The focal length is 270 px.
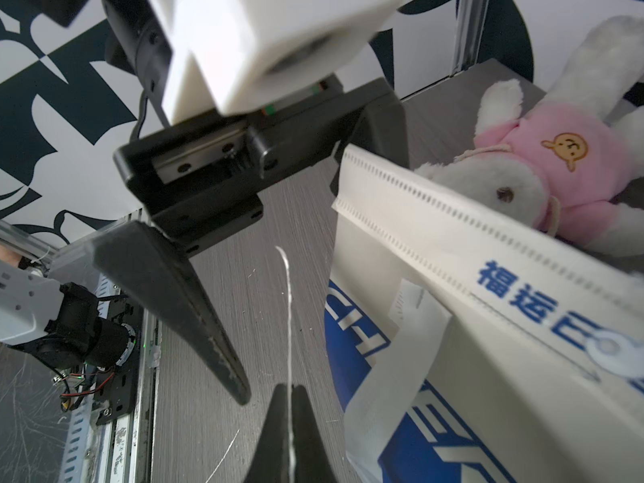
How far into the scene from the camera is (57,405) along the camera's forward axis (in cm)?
39.8

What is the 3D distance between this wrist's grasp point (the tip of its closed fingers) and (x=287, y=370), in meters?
0.274

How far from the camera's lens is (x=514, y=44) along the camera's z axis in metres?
0.488

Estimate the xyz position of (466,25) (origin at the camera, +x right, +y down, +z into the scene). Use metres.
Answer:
(0.270, -0.380, 0.543)

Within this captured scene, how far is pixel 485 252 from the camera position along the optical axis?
0.087 meters

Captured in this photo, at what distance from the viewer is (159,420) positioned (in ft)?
1.161

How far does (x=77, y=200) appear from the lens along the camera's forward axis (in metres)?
0.555

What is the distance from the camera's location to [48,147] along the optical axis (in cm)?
46.7

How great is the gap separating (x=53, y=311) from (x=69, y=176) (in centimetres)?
35.7

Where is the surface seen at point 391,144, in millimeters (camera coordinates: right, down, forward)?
(32, -43, 134)

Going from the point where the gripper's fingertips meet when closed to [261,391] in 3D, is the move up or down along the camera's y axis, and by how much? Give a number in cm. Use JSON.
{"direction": "down", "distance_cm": 12.9}

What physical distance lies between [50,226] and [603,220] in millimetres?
952

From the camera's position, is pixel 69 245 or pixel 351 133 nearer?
pixel 351 133

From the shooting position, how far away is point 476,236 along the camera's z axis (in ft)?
0.289

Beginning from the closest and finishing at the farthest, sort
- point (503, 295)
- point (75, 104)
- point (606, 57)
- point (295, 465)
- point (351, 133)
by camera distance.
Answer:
1. point (295, 465)
2. point (503, 295)
3. point (351, 133)
4. point (606, 57)
5. point (75, 104)

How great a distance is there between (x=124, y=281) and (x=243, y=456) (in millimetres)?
70

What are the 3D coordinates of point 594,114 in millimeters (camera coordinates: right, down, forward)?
(292, -128, 322)

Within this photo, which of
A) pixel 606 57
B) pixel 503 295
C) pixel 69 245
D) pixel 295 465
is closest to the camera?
pixel 295 465

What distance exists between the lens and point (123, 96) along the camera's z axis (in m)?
0.452

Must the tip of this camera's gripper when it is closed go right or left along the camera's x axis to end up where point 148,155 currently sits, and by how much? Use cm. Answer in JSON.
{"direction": "left", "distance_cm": 5.3}

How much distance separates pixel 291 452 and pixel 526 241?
79 millimetres

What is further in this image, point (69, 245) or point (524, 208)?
point (69, 245)

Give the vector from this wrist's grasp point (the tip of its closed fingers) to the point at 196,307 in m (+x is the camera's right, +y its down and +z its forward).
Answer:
(-0.044, -0.026, 0.012)

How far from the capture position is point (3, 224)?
1.766 feet

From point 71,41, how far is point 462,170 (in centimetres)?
57.9

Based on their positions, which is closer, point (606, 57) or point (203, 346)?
point (203, 346)

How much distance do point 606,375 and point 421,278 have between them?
4.9cm
